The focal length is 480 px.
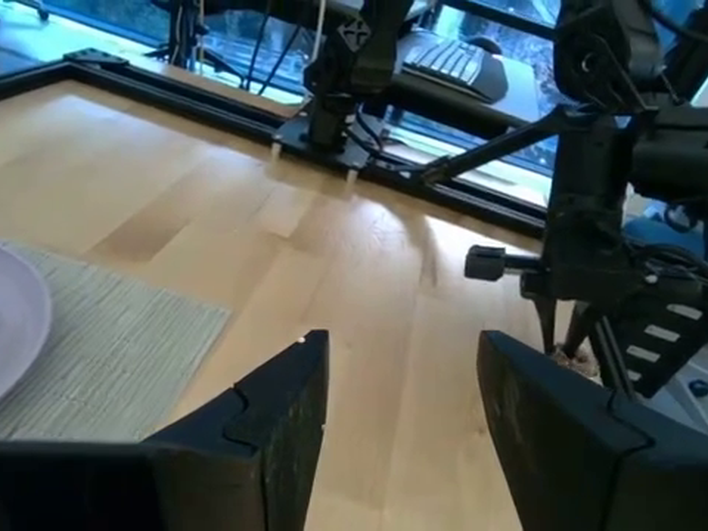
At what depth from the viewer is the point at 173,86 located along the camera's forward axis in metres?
0.70

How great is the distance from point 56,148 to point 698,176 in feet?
1.95

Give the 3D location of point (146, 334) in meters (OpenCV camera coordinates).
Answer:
(-0.152, 0.050, 0.348)

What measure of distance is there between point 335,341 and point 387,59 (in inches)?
14.43

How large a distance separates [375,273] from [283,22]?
0.66 metres

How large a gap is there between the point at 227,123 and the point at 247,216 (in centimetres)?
21.6

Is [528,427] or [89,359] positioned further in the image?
[89,359]

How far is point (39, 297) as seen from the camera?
321 millimetres

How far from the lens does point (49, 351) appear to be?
0.31m

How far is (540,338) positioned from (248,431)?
0.47 metres

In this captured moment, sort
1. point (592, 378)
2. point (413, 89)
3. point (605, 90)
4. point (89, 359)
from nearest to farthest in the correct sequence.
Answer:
point (89, 359), point (605, 90), point (592, 378), point (413, 89)

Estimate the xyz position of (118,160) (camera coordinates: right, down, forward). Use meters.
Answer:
(-0.262, -0.117, 0.527)

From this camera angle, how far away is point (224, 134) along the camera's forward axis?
2.152 feet

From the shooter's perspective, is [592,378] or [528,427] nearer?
[528,427]

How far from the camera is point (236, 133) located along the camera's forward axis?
0.66 meters

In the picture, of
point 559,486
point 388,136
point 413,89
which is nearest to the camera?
point 559,486

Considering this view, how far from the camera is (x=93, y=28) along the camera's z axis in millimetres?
3227

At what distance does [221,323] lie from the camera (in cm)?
37.7

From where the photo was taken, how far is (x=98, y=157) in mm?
521

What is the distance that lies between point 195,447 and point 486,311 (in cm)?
46.1

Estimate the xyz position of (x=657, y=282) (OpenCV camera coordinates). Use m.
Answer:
(0.245, 0.014, 0.386)

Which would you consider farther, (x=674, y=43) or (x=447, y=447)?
(x=674, y=43)

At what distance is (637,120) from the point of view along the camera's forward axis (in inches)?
14.15
